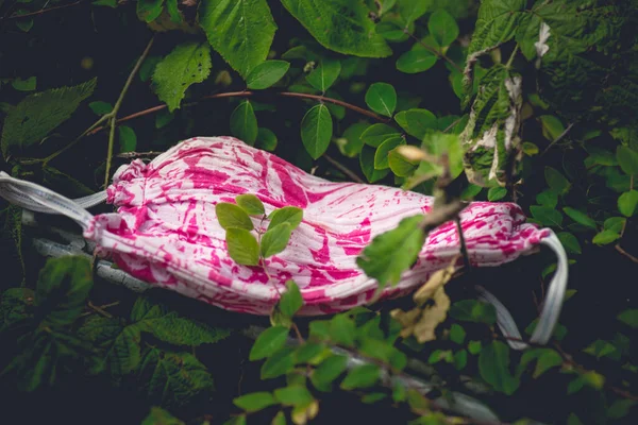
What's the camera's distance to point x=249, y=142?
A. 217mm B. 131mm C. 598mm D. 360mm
D
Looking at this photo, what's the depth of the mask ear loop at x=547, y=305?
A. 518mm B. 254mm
B
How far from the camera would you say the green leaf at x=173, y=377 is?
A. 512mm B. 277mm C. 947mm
B
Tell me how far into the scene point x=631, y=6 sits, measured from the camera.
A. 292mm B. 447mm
A
